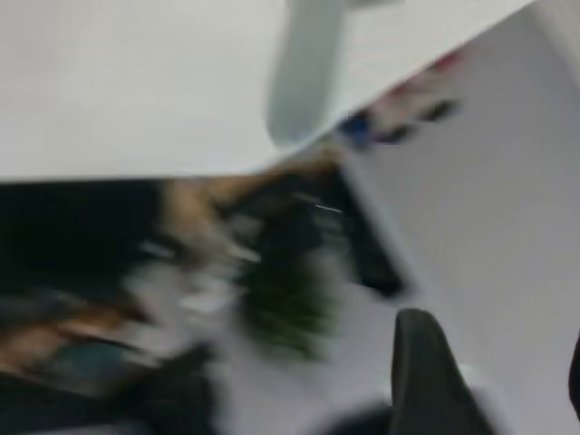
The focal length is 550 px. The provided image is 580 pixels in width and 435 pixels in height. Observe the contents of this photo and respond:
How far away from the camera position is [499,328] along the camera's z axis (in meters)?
1.48

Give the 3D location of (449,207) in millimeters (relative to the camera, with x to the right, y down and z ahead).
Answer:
(412, -46, 1501)

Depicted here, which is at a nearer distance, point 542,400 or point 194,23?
point 194,23

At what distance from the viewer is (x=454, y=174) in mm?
1486

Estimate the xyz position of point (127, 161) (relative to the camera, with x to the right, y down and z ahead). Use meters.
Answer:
(-0.146, -0.054, 0.483)

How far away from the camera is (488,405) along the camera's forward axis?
1511 millimetres

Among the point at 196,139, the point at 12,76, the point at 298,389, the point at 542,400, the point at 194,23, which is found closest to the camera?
the point at 12,76

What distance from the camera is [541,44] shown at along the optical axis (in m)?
1.37

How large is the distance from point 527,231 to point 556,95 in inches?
13.41

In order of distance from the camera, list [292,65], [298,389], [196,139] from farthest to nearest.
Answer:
[298,389], [196,139], [292,65]

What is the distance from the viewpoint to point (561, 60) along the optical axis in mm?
1353

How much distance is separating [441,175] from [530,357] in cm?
52.6

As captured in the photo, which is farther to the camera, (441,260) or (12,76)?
(441,260)

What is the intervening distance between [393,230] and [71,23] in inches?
53.71

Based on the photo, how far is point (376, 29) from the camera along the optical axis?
45.7 centimetres

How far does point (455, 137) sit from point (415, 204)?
0.680 ft

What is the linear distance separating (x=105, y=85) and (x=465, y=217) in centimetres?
127.7

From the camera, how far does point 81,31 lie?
0.28m

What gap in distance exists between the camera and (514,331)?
146.3 cm

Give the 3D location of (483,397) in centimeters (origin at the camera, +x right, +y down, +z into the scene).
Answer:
(50.6, 46.9, 151.4)

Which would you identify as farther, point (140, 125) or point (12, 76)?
point (140, 125)

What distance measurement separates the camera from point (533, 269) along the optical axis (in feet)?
4.68

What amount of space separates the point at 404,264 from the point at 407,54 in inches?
42.04
